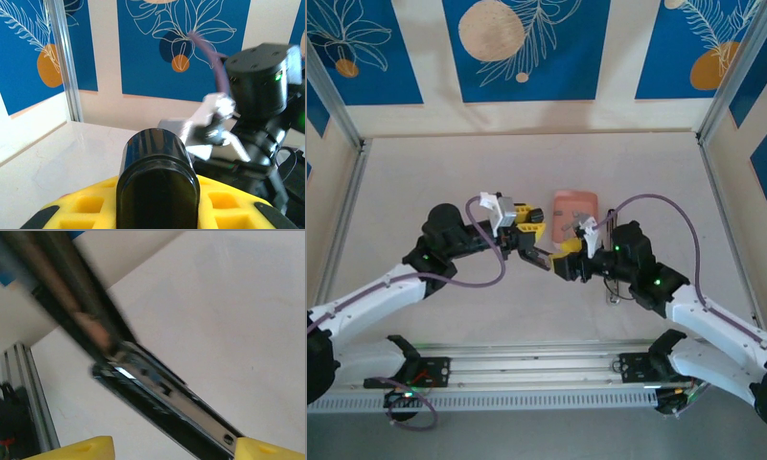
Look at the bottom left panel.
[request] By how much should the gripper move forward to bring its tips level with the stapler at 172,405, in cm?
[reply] 4.1
